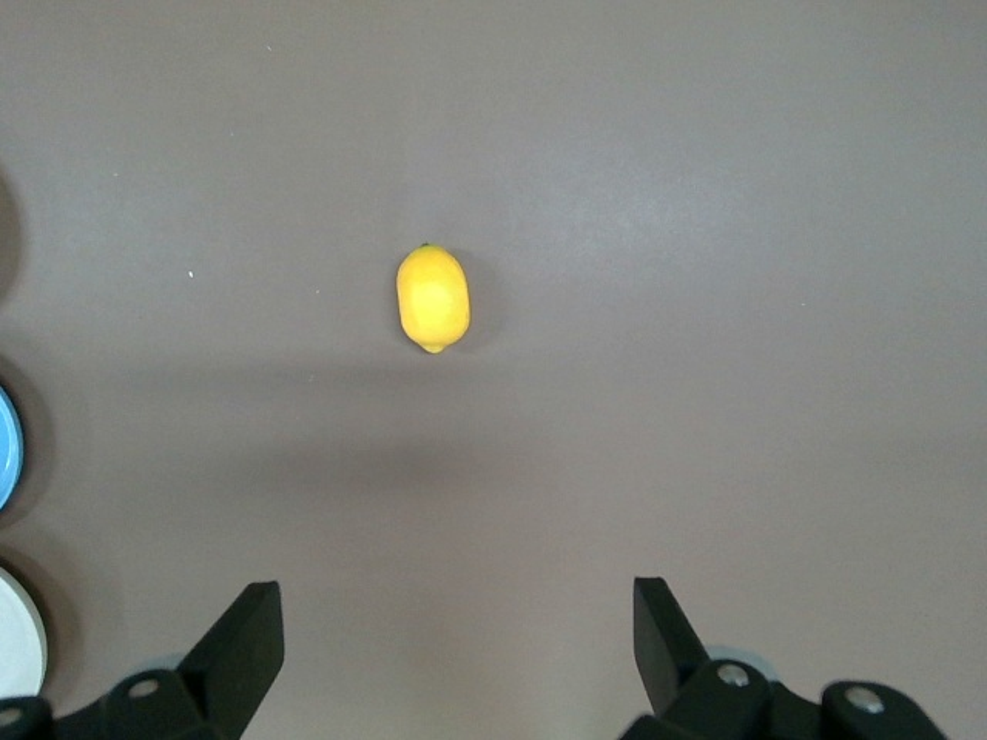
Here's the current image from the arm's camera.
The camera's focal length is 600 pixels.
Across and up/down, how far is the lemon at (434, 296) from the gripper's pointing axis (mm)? left: 37; up: 83
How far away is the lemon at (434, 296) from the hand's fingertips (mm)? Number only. 346
